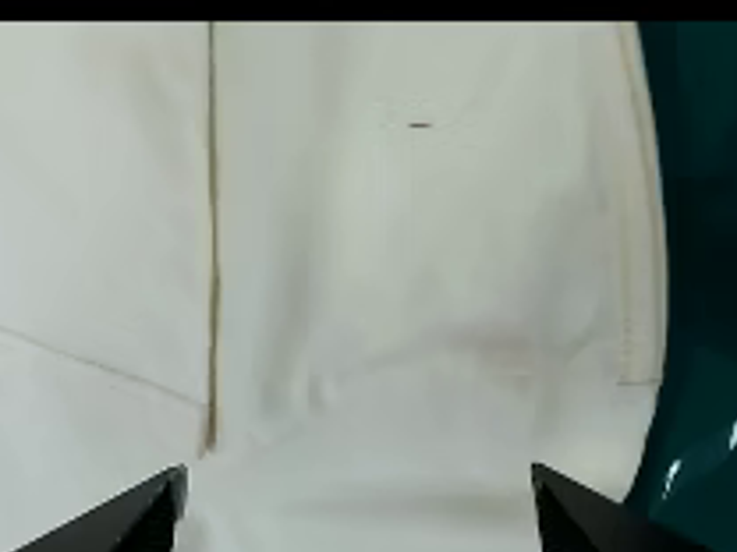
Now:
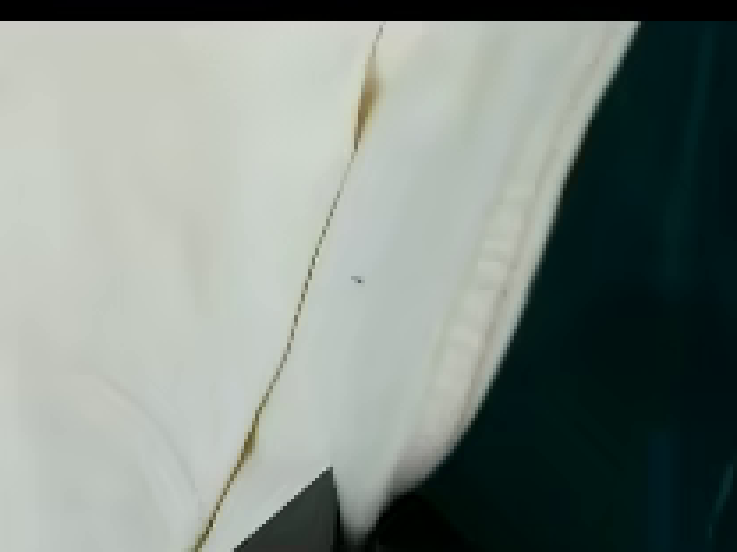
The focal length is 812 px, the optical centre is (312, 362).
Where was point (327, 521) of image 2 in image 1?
on the gripper
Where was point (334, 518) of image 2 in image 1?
on the gripper
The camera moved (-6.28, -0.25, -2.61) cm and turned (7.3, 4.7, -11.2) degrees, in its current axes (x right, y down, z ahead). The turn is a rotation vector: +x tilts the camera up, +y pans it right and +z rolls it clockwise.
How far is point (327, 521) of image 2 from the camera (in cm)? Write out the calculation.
Same point in image 1: it moves with the camera, so can't triangulate
Estimated depth ≈ 13.6 cm
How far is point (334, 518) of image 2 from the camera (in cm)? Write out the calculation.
Same point in image 1: it moves with the camera, so can't triangulate
Estimated depth ≈ 13.9 cm
